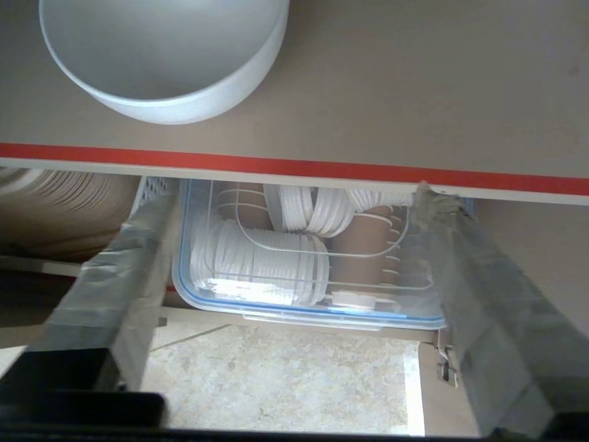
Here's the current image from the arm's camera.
* **the point at (64, 320) camera distance:** 8 centimeters
* **the small round white bowl @ (162, 55) camera distance:** 22 centimeters
* **the point at (500, 177) camera distance:** 23 centimeters
* **the point at (224, 185) camera distance:** 47 centimeters
